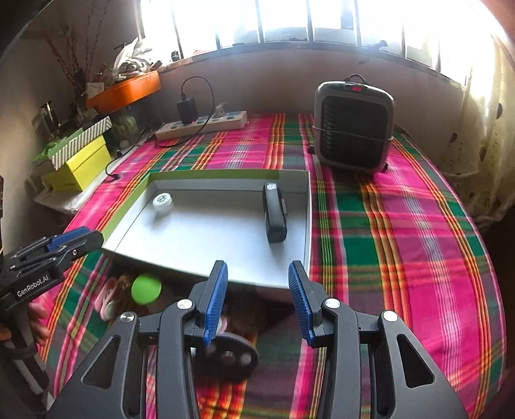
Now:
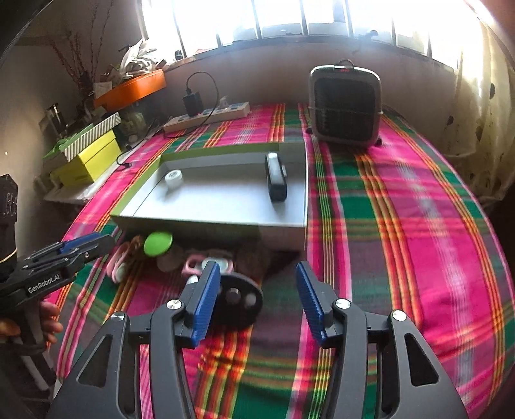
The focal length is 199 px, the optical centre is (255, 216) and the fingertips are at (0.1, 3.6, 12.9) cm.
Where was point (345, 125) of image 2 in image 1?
[352, 151]
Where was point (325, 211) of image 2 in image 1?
[327, 257]
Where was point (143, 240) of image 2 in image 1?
[130, 282]
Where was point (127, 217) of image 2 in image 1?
[113, 251]
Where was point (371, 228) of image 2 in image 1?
[373, 276]
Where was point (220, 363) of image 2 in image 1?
[216, 411]
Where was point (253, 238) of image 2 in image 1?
[248, 293]
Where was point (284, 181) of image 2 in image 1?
[283, 220]
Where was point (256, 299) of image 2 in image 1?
[251, 358]
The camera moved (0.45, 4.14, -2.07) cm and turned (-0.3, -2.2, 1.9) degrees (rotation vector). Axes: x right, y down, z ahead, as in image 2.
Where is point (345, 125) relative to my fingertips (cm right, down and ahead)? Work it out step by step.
Match in image 1: (352, 151)
Lens distortion: too large to triangulate
Estimated depth ≈ 26.3 cm
Right of the camera ≈ 14.0 cm
Down from the camera ≈ -14.0 cm
From the fingertips = (right, down, depth) - fingertips = (14.0, -14.0, 26.3) - (0.1, 3.6, 12.9) = (13.9, -17.6, 13.4) cm
Between the fingers? no
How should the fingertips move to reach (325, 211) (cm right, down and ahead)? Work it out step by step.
Match in image 1: (327, 257)
Lens distortion: small
Without the rotation = (327, 257) rotated by (0.3, 2.2, -1.9) degrees = (337, 254)
Shift in y = 254 - 211 = 43 px
Pixels from centre = 254 - 216 = 38 px
Depth = (focal length × move down - pixels from centre × move ahead) / shift = (199 × 4.14 - 38 × (-2.07)) / 43 = (823.86 - (-78.66)) / 43 = 902.52 / 43 = 21.0 cm
Right of the camera ≈ 7.7 cm
Down from the camera ≈ -0.5 cm
From the fingertips = (right, down, depth) - fingertips = (7.7, -0.5, 21.0) - (0.1, 3.6, 12.9) = (7.6, -4.1, 8.1) cm
Between the fingers? no
